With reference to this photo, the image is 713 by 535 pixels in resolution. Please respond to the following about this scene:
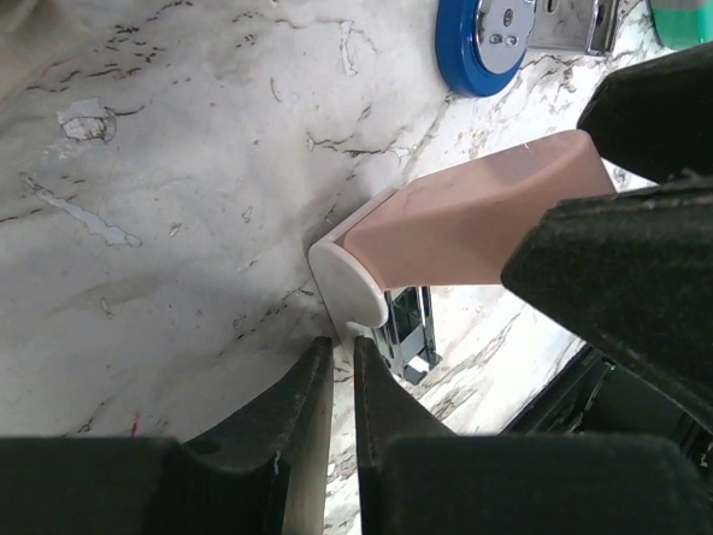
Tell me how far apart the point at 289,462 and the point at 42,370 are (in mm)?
57

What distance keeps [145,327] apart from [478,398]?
7.00 inches

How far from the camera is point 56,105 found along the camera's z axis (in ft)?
0.276

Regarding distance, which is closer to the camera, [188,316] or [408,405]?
[408,405]

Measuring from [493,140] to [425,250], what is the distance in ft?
0.301

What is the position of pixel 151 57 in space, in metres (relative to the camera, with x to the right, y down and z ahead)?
(-0.036, -0.036, 0.092)

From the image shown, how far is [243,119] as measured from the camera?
0.108m

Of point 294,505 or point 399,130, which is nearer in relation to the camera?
point 294,505

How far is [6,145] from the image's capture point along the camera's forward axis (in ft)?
0.267

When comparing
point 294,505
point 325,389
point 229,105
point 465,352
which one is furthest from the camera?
point 465,352

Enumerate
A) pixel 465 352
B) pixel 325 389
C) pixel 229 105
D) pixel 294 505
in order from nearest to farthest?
pixel 294 505 → pixel 229 105 → pixel 325 389 → pixel 465 352

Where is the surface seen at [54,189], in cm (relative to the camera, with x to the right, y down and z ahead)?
(-5.1, -1.3, 8.8)

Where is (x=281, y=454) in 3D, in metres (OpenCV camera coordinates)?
(-0.010, 0.025, 0.068)

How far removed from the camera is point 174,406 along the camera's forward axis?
0.122 meters

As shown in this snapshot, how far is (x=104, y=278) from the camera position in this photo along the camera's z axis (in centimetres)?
10.0

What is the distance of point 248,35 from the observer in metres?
0.102

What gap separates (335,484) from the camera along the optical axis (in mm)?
185

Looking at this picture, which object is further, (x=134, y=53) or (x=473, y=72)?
(x=473, y=72)

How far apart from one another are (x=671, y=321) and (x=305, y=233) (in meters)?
0.088

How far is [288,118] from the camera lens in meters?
0.115

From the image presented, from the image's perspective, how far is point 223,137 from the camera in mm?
106

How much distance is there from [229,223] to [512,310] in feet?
0.521

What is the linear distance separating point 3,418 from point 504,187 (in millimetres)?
98
